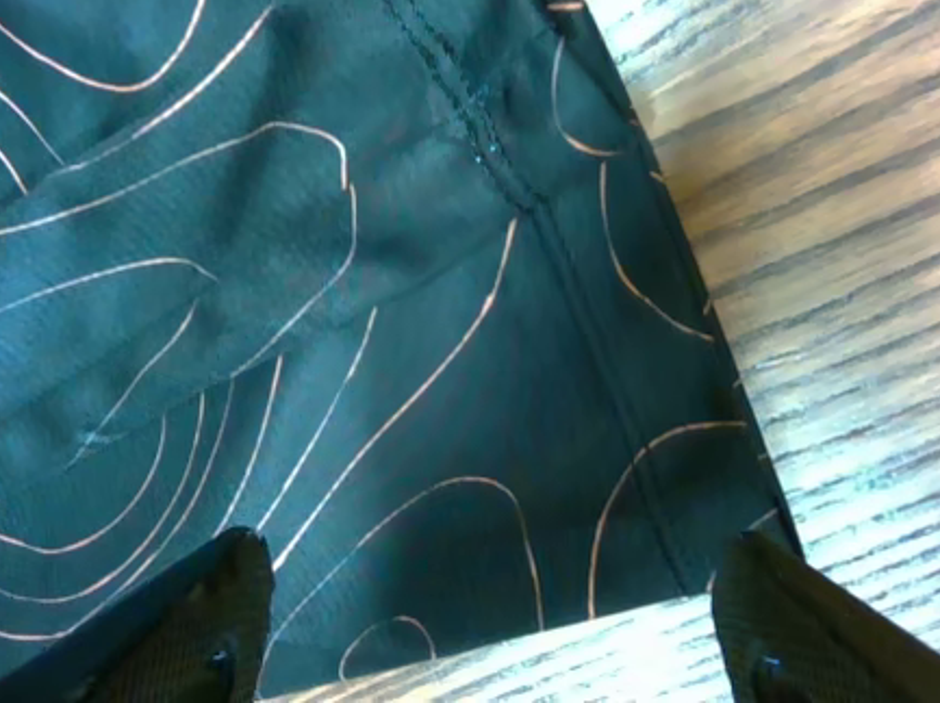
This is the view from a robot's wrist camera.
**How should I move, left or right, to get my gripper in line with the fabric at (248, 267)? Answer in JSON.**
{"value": "left"}

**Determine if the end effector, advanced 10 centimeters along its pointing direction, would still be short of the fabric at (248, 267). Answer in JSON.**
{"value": false}

